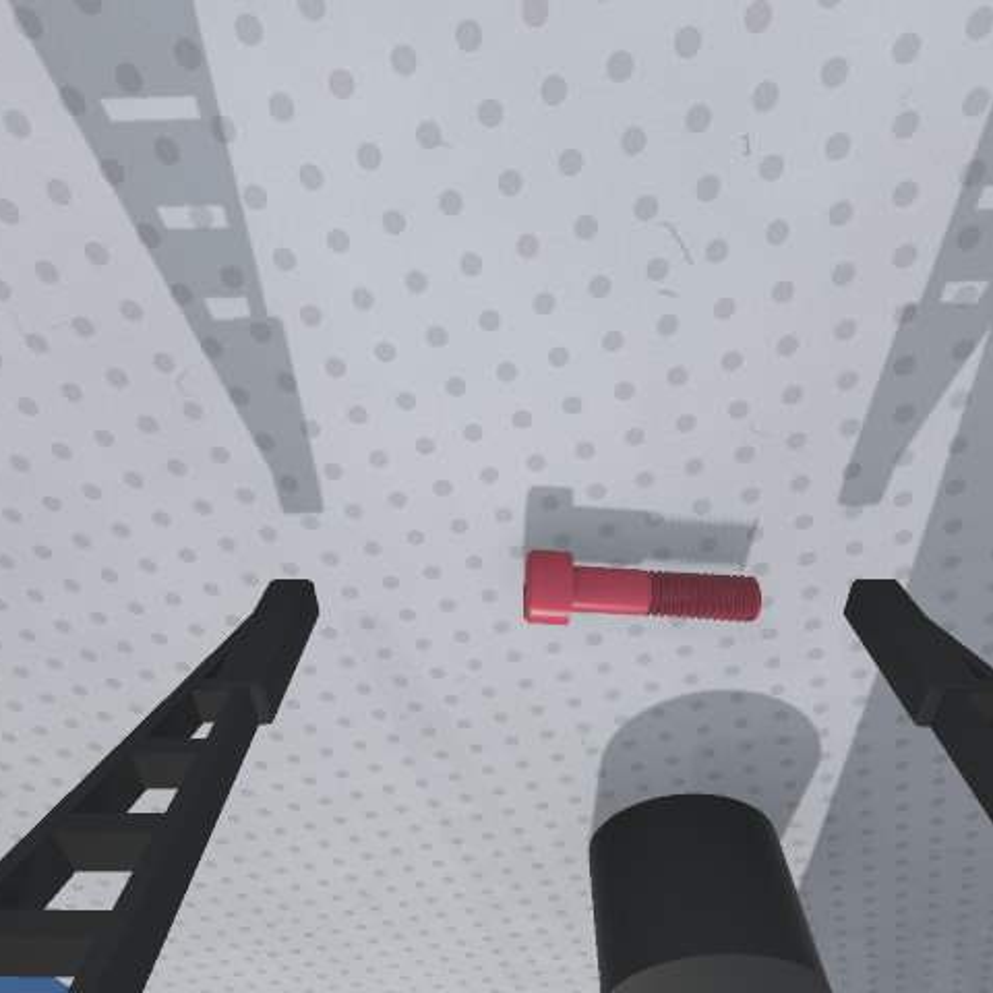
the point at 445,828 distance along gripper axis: 1.8 centimeters
